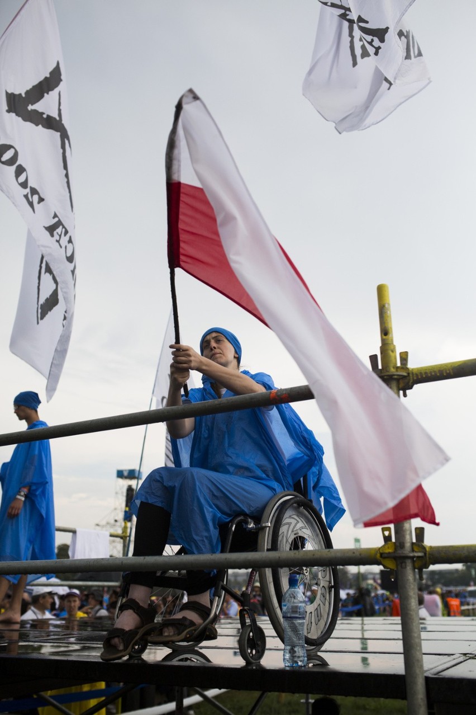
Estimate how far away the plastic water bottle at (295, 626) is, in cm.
212.9
